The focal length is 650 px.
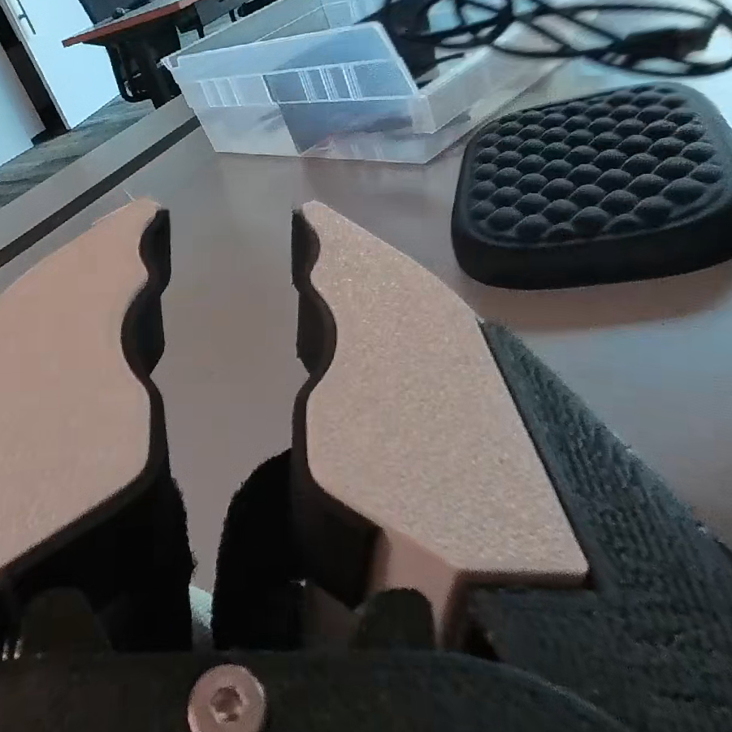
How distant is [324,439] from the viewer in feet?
0.260

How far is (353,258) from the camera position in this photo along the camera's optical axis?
10.7 centimetres

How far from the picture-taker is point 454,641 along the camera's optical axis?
73 millimetres

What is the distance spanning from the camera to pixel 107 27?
7.573 feet

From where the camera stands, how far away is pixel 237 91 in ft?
1.678

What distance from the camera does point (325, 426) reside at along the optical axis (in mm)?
80

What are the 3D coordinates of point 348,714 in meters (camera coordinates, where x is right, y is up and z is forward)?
(-0.002, -0.025, 0.055)

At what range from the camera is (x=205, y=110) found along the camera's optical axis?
561 millimetres

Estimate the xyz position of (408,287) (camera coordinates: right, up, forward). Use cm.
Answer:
(0.5, 1.3, 10.3)

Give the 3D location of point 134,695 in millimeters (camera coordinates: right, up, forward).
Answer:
(-18, -25, 52)

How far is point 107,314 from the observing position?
0.292ft

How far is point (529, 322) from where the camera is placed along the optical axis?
0.947 feet
